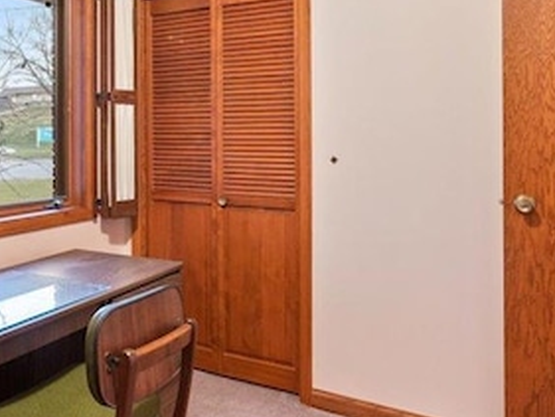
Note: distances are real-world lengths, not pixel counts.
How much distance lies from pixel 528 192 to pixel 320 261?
941 mm

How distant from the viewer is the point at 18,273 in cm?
227

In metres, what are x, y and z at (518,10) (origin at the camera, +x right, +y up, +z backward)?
(0.88, 0.75, -2.23)

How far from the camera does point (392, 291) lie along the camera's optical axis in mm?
2692

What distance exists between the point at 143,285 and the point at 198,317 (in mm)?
995

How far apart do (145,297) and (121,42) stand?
1.84 m

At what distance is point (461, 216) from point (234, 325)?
127cm

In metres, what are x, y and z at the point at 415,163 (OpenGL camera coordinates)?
(0.58, 0.21, -2.59)

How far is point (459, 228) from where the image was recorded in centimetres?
254

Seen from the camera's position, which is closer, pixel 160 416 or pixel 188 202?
pixel 160 416

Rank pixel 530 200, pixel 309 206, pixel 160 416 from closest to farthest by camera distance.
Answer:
pixel 160 416, pixel 530 200, pixel 309 206

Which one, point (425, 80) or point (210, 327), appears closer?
point (425, 80)

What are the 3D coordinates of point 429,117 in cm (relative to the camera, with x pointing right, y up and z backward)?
(63, 40, -254)

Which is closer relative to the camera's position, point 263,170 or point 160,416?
point 160,416

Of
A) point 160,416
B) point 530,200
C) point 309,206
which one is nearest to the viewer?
point 160,416

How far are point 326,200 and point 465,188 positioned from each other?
60 centimetres

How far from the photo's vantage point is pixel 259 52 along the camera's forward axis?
284 cm

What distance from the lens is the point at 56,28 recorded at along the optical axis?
274 centimetres

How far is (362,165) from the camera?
268cm

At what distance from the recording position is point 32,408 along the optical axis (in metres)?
1.73

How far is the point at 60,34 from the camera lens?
9.06 ft

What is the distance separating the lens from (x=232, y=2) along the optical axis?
2.85 meters

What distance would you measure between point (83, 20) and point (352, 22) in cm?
135
